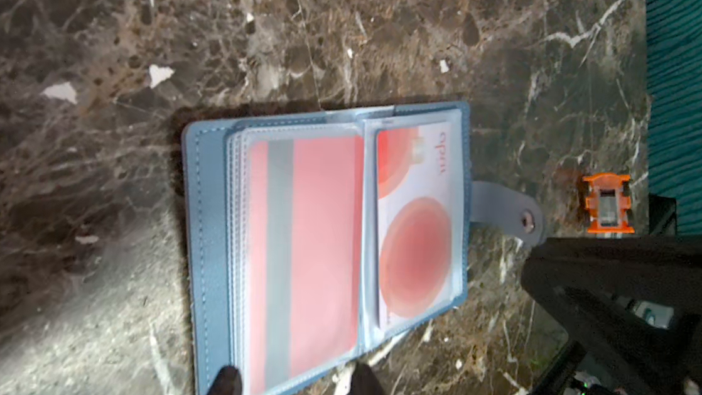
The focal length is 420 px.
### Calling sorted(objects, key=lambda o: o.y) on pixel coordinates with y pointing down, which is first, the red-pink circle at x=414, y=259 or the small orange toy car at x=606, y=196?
The small orange toy car.

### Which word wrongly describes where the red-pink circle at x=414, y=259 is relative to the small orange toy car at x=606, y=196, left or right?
Right.

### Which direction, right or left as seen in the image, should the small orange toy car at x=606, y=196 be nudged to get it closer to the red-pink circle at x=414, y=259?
Left.

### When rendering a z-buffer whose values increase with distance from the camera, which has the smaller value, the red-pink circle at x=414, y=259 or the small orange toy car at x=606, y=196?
The red-pink circle.

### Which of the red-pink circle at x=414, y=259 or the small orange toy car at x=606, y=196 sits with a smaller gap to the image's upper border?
The small orange toy car.

